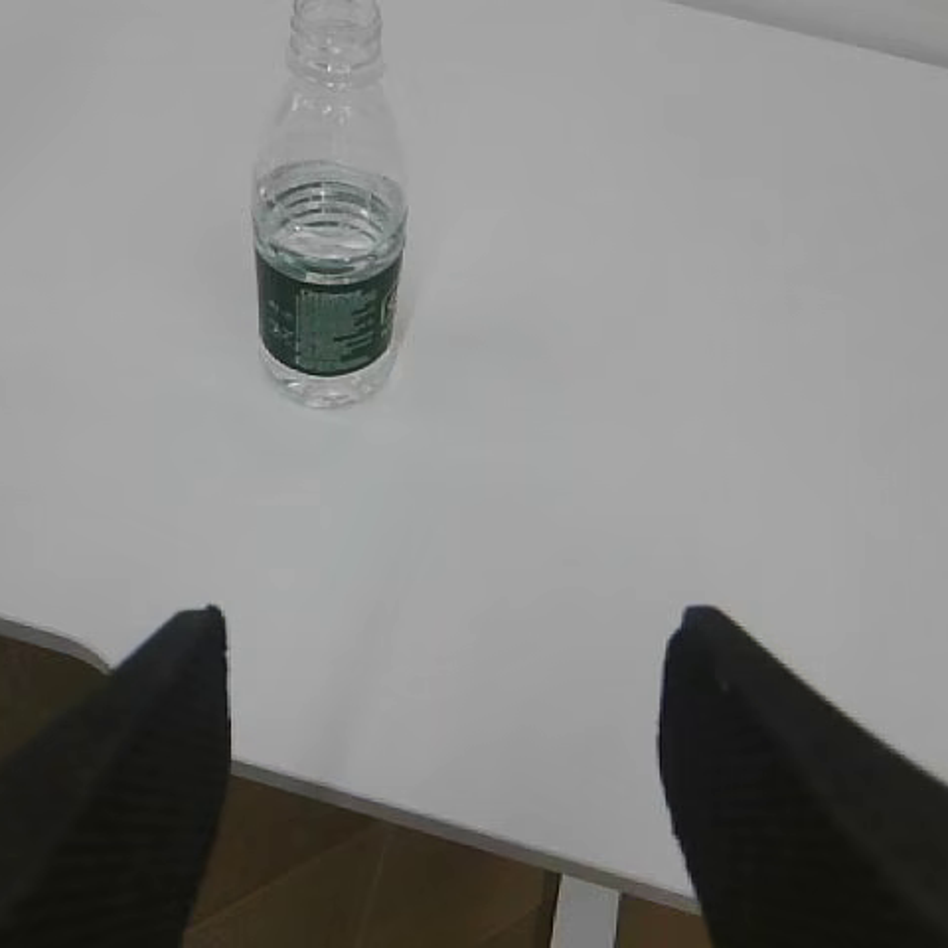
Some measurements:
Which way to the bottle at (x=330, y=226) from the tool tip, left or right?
left

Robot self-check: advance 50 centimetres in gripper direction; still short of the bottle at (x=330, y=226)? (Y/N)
N

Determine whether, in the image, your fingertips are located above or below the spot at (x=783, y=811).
above

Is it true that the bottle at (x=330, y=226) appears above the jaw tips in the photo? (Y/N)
Y

